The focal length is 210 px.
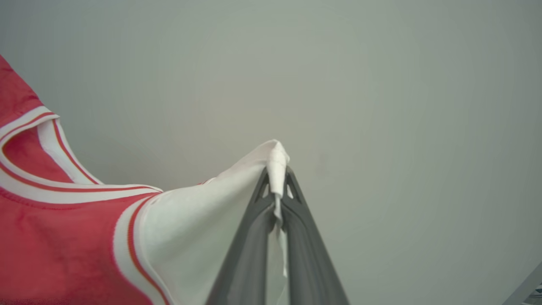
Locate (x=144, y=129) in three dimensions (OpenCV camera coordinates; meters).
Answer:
(-0.271, -0.047, 0.443)

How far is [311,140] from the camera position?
0.385m

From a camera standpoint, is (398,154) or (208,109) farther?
(208,109)

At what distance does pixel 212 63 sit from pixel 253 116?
127 mm

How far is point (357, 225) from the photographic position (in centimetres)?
36.9

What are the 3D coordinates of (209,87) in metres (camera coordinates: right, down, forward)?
(-0.118, -0.125, 0.403)

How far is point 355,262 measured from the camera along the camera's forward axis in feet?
1.204

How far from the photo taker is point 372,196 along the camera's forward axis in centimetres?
37.1

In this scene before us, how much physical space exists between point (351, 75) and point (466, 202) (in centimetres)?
29.7

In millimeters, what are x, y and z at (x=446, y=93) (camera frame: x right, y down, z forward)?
(285, -94, 330)

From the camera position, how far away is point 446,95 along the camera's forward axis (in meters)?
0.330

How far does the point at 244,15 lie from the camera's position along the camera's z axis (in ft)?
1.232

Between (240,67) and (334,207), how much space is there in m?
0.312

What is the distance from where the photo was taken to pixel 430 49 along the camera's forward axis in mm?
326

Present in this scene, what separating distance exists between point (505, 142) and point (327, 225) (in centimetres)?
32.0

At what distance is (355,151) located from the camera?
0.372 metres

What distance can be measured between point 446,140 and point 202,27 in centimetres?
47.7

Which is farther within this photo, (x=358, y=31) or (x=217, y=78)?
(x=217, y=78)

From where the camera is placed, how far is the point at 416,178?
358 millimetres

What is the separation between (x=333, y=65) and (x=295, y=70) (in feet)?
0.214

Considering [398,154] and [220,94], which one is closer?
[398,154]
